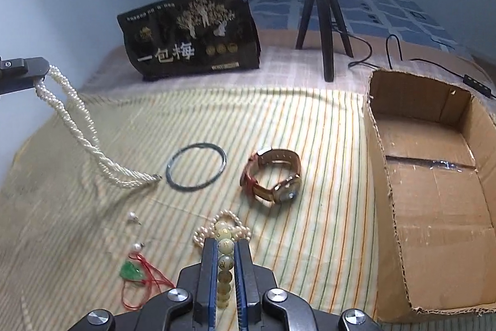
Suppose the length of the watch minus the length of the black snack bag at (194, 33) came out below zero. Must something have gone wrong?
Answer:
no
If someone claimed the watch is larger than the black snack bag at (194, 33), would they be in error?
Answer:
yes
